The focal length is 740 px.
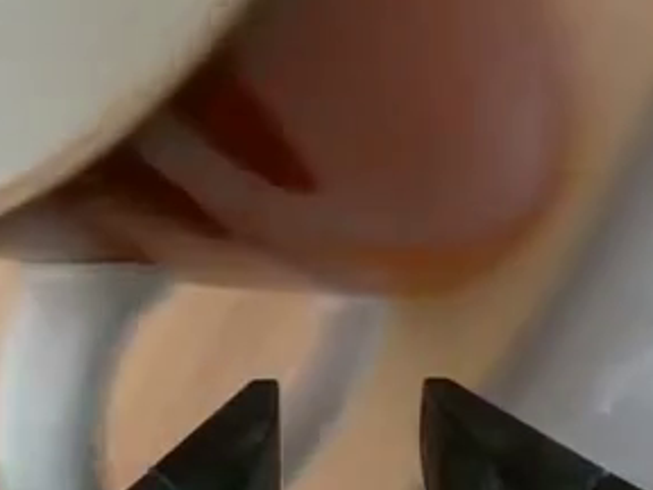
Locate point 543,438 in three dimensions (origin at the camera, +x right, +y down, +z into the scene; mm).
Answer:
(25, 22, 84)

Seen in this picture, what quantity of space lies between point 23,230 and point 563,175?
115mm

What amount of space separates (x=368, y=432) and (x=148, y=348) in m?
0.07

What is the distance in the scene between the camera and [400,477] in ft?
0.51

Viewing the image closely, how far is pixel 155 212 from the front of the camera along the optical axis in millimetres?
70

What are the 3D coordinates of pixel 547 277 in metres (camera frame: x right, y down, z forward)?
(0.044, 0.007, 0.151)

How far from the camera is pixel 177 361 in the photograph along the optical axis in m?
0.19

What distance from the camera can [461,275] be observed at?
15.5 centimetres

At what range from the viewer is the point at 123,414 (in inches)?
7.66

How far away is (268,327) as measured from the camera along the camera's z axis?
0.18m

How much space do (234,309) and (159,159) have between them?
0.12 metres

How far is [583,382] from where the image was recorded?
0.19 m

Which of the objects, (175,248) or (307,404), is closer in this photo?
(175,248)

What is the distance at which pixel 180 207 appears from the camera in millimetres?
71

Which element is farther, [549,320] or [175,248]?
[549,320]

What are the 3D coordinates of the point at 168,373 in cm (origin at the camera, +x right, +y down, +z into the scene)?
(-4.2, 3.4, 19.0)

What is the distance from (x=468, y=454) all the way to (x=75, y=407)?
4.9 cm

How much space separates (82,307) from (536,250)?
9.7 cm

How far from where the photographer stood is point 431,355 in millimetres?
158

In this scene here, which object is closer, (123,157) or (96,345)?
(123,157)

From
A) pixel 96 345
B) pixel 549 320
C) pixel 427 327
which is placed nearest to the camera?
pixel 96 345

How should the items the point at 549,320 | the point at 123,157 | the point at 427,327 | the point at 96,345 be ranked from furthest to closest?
the point at 549,320
the point at 427,327
the point at 96,345
the point at 123,157

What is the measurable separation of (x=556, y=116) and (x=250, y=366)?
0.293 ft
